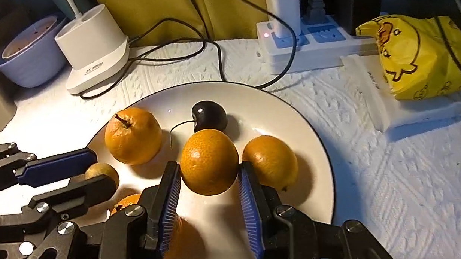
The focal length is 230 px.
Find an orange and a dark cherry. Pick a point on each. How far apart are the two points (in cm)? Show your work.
Orange: at (210, 162), depth ≈ 10.9 cm
Dark cherry: at (209, 117), depth ≈ 16.6 cm
Gap across the image ≈ 1.9 cm
Depth gap = 16.6 - 10.9 = 5.7 cm
Distance = √(gap across the image² + depth gap²) = √(1.9² + 5.7²) = 6.0 cm
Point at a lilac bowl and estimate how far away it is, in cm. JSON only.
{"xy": [28, 57], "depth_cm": 25.2}
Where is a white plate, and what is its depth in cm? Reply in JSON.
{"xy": [309, 132], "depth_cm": 13.4}
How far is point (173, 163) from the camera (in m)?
0.117
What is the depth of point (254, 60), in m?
0.248
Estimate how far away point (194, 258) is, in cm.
11.6
